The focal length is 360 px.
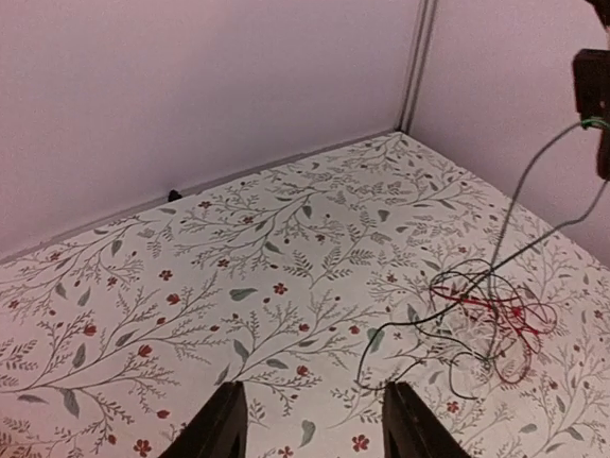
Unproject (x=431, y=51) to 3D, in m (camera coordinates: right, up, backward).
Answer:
(0.283, 0.397, -0.711)

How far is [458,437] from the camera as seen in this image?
0.960 feet

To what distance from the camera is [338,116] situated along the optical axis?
705mm

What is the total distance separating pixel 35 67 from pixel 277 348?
0.435m

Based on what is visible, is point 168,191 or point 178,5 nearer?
point 178,5

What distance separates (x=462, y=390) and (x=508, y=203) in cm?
42.2

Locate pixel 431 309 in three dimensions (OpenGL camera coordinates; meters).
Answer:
(0.153, -0.099, -0.415)

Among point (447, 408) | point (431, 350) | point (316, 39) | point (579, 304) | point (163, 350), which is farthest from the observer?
point (316, 39)

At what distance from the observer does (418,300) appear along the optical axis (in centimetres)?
42.7

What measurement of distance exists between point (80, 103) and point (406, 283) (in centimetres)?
48.5

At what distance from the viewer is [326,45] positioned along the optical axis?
58.0 centimetres

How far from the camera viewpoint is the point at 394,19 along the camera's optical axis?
24.90 inches

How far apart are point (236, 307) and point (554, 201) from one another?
627 millimetres

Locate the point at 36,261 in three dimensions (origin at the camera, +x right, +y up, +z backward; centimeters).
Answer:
(-37.0, -4.9, -40.4)

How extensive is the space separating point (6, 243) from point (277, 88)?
50.2cm

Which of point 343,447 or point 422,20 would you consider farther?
point 422,20

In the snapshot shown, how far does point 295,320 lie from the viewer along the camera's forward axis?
0.392 meters

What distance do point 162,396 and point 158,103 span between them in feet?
1.243

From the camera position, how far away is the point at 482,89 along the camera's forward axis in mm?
650

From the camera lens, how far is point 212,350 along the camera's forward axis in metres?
0.353

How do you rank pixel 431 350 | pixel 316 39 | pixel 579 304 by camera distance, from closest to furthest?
1. pixel 431 350
2. pixel 579 304
3. pixel 316 39

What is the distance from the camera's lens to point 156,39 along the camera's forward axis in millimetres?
405

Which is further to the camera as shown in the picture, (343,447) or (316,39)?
(316,39)
